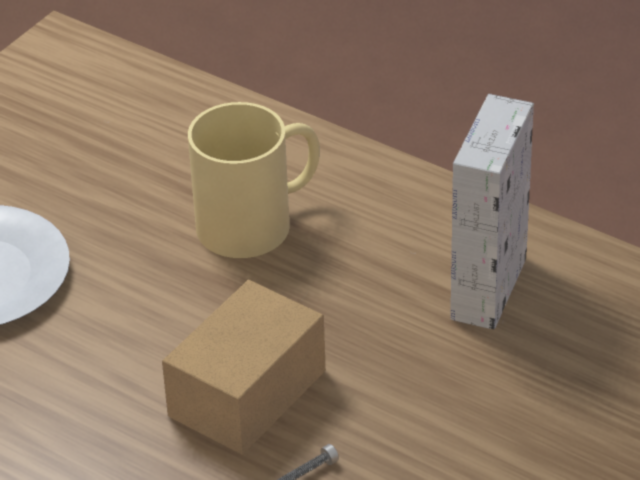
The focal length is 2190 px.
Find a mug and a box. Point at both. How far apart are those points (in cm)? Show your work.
Mug: pixel (245, 189), depth ≈ 184.5 cm
Box: pixel (490, 210), depth ≈ 173.6 cm
Gap across the image ≈ 19.9 cm
Depth gap = 184.5 - 173.6 = 10.9 cm
Total distance = √(gap across the image² + depth gap²) = √(19.9² + 10.9²) = 22.7 cm
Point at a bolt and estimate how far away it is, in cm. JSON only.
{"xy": [314, 463], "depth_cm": 170.1}
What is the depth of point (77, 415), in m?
1.76
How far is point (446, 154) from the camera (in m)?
3.13
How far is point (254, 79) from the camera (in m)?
3.27
